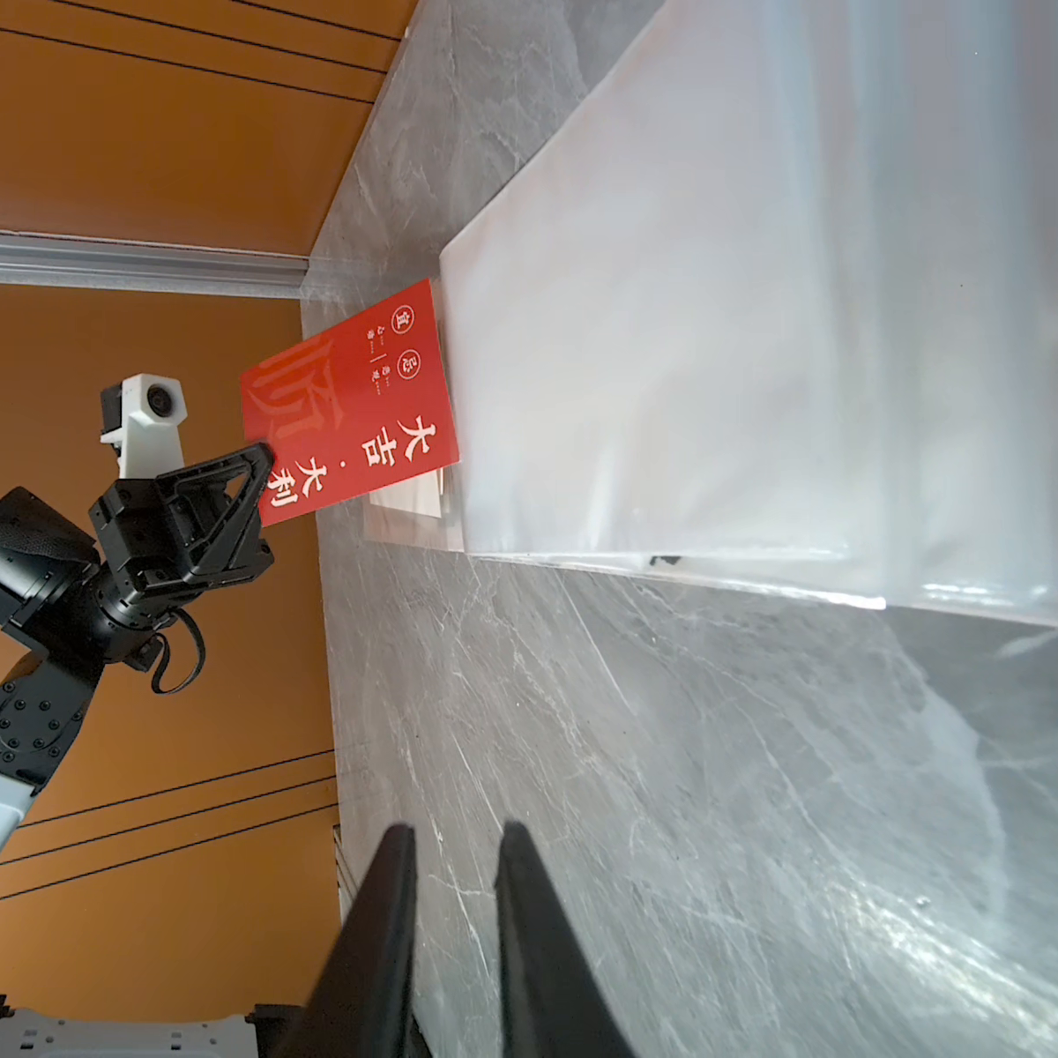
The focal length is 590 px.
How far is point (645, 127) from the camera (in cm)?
17.5
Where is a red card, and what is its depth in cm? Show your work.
Position in the image: (344, 402)
Edge pixels: (323, 333), (375, 490)
Size in the image = √((375 - 323)² + (490 - 333)²) = 165 px
Physical size ≈ 9.0 cm
Distance from the camera = focal length × physical size / size in the image = 590 × 9.0 / 165 = 32.2 cm
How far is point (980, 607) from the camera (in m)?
0.119
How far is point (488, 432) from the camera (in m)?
0.274
